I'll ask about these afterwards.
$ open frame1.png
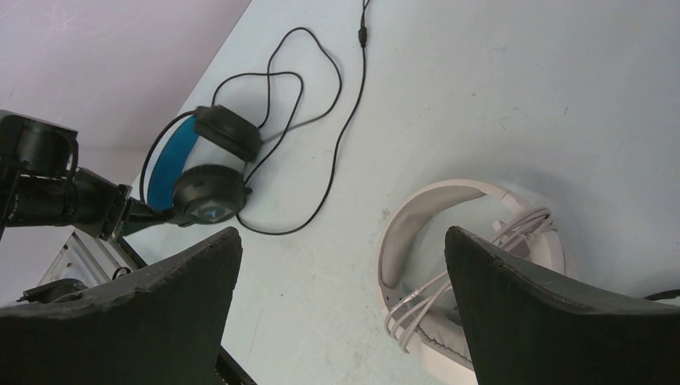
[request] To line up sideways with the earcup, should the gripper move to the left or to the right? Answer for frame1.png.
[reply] left
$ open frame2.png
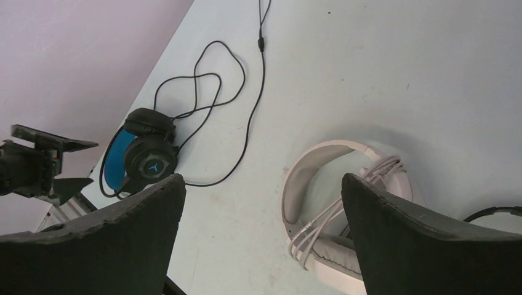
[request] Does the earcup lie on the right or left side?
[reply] left
